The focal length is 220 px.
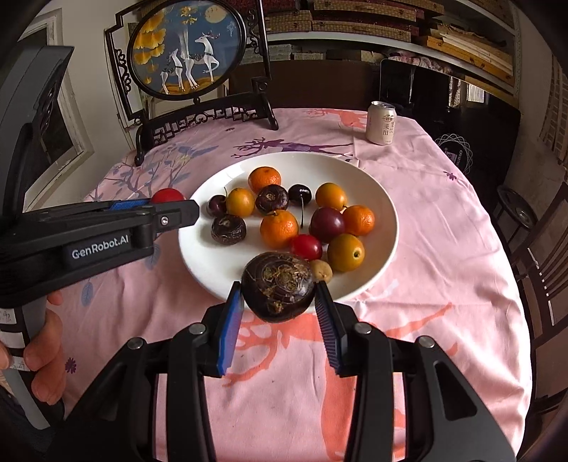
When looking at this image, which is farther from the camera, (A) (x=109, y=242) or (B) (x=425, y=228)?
(B) (x=425, y=228)

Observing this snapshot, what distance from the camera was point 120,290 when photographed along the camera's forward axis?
0.22m

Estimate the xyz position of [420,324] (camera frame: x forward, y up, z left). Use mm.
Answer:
(167, -90, -136)

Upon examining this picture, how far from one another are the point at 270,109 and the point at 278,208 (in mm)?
367

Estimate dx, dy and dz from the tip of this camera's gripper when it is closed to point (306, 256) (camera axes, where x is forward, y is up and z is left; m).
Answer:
(0.080, 0.014, -0.023)

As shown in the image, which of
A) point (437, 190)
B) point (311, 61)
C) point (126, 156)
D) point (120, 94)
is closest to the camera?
point (437, 190)

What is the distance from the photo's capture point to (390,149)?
1.279 ft

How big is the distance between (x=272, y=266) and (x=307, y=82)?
1.18m

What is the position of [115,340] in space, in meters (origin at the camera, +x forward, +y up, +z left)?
(0.172, -0.124, 0.189)

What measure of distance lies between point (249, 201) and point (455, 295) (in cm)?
26.7

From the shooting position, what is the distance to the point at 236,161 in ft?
1.25

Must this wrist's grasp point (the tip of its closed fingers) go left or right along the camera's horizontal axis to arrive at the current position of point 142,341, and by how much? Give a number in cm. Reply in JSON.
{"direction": "left", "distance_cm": 5.6}

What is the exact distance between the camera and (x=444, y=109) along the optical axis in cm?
160.1

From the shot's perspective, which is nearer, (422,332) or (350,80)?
(422,332)

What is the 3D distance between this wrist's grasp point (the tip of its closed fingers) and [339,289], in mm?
79

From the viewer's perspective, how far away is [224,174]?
31.0 centimetres

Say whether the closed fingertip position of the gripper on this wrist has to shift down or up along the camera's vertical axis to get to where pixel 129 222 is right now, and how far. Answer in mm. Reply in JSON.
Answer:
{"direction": "up", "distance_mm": 40}

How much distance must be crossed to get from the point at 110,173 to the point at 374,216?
2.066 ft

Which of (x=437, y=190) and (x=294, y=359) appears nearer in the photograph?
(x=294, y=359)

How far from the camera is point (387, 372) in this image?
5.3cm

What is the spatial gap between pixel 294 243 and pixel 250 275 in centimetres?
10.7

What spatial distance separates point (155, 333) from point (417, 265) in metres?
0.29

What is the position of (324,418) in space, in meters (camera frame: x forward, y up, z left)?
(0.126, -0.150, -0.035)

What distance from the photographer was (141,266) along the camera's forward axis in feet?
0.80

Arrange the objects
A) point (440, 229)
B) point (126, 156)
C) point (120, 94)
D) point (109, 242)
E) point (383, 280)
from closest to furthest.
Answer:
point (109, 242) < point (383, 280) < point (440, 229) < point (120, 94) < point (126, 156)

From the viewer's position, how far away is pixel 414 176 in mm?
320

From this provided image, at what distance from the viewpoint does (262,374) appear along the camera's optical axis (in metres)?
0.16
